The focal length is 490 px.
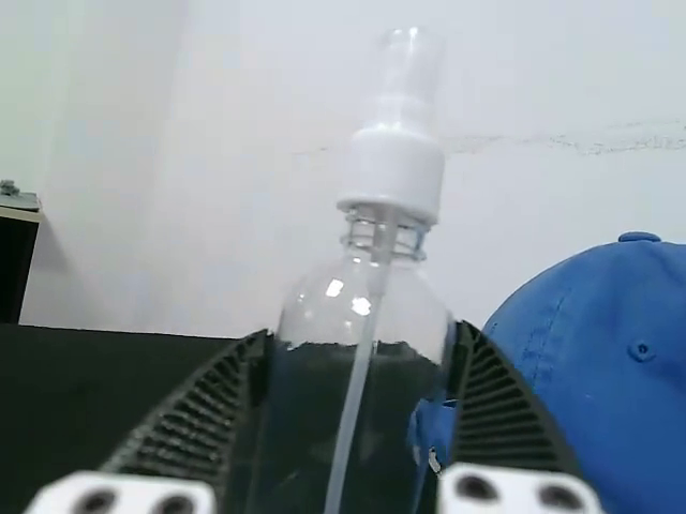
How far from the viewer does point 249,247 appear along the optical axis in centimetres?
87.4

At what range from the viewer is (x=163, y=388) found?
249 mm

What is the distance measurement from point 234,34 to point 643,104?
814 millimetres

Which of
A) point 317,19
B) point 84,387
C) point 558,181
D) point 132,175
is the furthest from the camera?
point 132,175

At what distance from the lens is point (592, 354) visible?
16.2cm

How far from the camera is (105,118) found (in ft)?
4.63

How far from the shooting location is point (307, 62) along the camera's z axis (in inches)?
34.10

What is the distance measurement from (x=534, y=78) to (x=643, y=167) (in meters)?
0.18

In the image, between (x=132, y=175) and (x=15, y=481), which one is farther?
(x=132, y=175)

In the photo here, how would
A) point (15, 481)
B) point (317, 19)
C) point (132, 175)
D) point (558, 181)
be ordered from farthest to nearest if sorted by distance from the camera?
1. point (132, 175)
2. point (317, 19)
3. point (558, 181)
4. point (15, 481)

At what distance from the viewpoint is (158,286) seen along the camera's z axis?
3.546ft

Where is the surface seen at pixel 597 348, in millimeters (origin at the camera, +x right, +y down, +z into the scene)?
(87, 32, 163)

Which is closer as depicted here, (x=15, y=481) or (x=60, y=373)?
(x=15, y=481)

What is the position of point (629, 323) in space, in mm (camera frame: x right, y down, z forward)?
(101, 25, 168)

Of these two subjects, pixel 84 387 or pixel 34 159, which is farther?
pixel 34 159

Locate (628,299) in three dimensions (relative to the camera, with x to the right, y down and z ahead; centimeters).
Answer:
(10.4, 1.7, 17.4)

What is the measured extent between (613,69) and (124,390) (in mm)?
600

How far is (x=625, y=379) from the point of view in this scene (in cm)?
15.7

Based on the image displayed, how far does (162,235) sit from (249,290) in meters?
0.38

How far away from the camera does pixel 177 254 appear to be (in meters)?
1.05

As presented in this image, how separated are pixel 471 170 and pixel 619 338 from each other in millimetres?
512

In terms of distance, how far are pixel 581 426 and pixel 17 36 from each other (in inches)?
75.10

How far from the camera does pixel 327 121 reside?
0.80m
